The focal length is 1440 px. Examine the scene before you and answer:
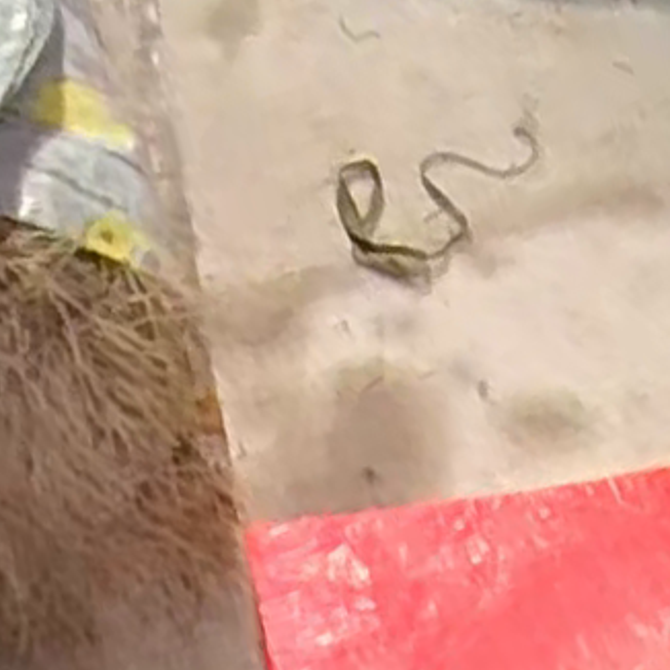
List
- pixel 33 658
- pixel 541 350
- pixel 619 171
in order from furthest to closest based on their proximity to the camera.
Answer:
pixel 619 171 > pixel 541 350 > pixel 33 658

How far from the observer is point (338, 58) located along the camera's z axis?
3.673ft

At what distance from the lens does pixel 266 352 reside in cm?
91.4

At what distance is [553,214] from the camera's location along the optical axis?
1.03 metres

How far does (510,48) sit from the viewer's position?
114.6cm

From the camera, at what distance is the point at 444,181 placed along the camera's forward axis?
1.02m

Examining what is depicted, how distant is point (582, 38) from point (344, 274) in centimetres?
34.1

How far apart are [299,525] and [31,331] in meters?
0.26

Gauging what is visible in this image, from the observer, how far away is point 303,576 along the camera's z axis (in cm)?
78.1

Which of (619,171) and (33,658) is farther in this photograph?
(619,171)

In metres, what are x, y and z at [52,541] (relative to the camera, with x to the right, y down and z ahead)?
(-0.130, 0.095, 0.675)

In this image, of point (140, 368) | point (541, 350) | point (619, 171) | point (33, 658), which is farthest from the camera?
point (619, 171)

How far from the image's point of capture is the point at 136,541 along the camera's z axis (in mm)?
732

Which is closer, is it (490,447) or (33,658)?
(33,658)

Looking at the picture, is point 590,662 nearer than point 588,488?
Yes

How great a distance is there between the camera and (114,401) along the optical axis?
2.045 feet

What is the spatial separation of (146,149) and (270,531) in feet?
0.80

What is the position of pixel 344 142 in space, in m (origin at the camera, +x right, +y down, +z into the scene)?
(0.007, -0.141, 1.053)

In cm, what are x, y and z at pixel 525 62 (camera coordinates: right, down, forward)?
(15.2, -21.7, 113.8)

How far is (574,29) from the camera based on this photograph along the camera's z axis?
3.857 feet

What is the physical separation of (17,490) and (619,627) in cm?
33.5

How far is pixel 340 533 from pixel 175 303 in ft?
0.70

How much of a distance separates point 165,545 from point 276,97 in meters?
0.46
